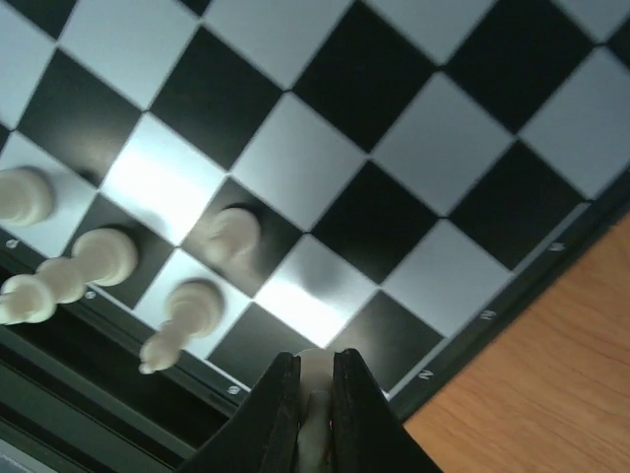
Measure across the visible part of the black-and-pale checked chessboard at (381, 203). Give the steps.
Real span ≈ 17.7 cm
Edges: (57, 203), (598, 203)
Span in pixels = 598 - 57 = 541 px
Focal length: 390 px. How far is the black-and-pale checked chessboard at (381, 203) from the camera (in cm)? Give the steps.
Distance = focal length × real span / span in pixels = 390 × 17.7 / 541 = 12.8 cm
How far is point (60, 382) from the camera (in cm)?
17.4
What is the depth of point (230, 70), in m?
0.115
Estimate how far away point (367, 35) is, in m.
0.110
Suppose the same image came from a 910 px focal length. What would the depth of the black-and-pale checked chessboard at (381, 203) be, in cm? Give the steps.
Distance = focal length × real span / span in pixels = 910 × 17.7 / 541 = 29.8 cm
